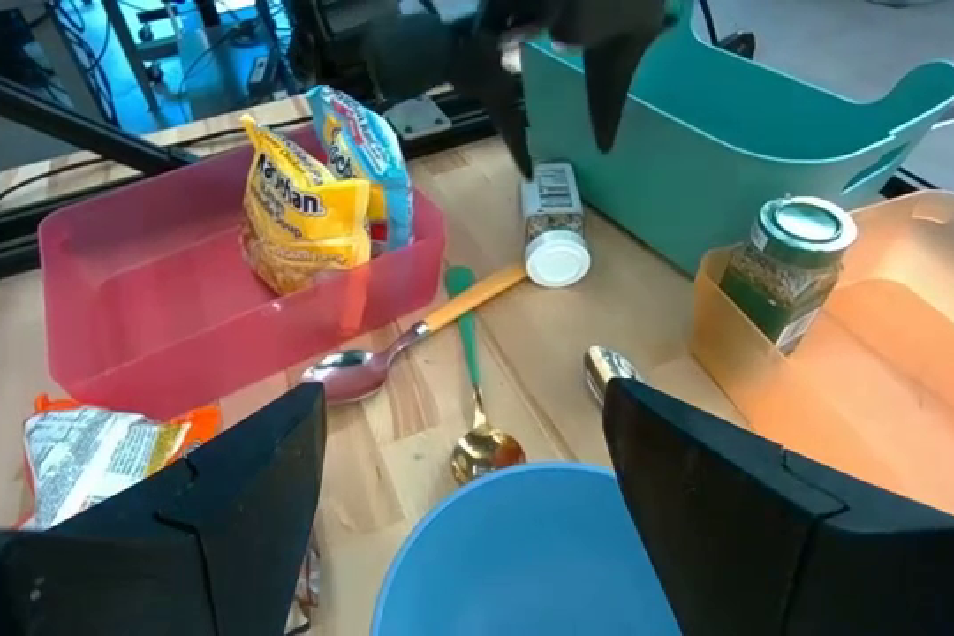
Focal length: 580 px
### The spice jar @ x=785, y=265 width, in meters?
0.049

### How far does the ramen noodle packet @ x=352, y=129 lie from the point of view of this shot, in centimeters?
38.6

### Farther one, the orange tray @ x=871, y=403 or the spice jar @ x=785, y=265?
orange tray

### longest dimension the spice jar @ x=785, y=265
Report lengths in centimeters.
7.1

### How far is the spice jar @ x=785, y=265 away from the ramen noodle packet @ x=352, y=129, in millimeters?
268

